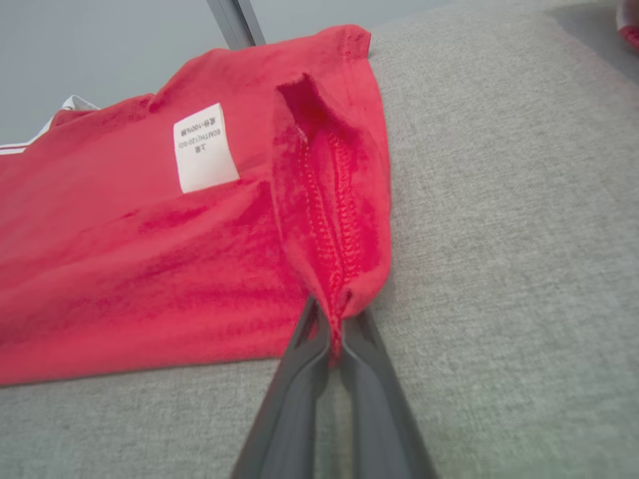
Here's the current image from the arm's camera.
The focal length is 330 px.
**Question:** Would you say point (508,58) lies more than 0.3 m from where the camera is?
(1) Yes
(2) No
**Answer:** 2

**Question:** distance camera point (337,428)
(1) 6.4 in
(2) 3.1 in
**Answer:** 2

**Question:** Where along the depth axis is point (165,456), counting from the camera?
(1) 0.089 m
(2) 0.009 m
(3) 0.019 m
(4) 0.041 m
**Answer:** 1

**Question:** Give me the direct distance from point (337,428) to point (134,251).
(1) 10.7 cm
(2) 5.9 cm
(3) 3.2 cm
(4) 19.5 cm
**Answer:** 1

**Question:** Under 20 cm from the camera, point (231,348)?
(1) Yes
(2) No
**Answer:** 1

